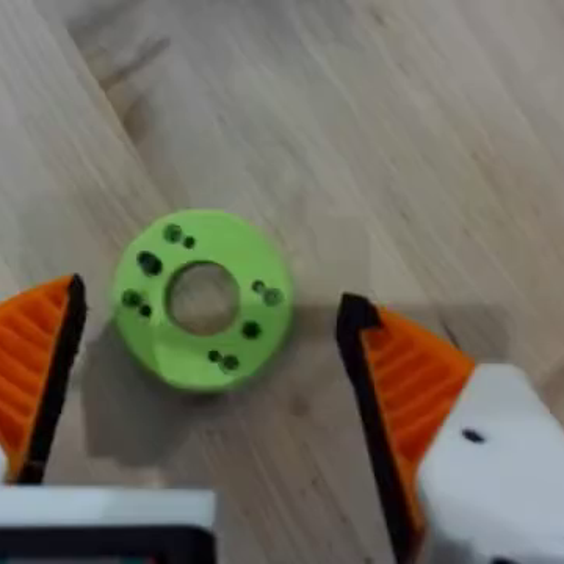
Measured across, the green disc comes to 8.6cm.
The green disc has a depth from the camera of 27.5cm.
